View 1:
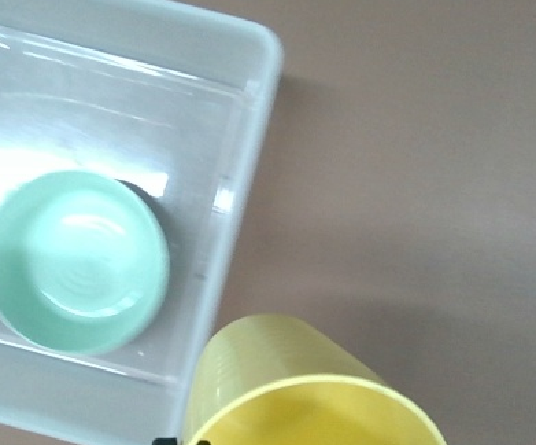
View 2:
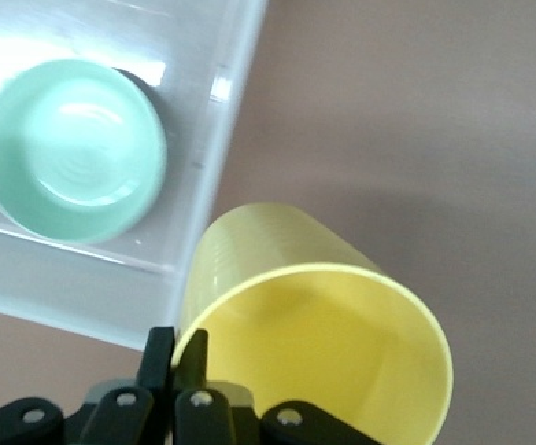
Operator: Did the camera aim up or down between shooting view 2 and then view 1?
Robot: up
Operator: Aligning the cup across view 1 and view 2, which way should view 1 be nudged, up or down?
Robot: up
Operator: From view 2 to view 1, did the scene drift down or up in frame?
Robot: down
